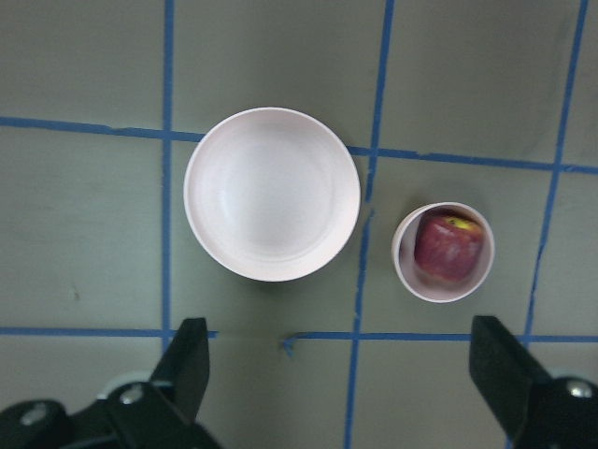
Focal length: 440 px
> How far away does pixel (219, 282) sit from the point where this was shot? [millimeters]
531 millimeters
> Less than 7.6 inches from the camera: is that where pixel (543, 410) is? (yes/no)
yes
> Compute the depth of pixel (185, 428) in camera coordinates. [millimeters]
80 millimeters
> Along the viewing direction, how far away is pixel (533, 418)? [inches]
3.2 inches
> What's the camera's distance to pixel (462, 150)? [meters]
0.540 meters
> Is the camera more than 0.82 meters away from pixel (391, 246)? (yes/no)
no
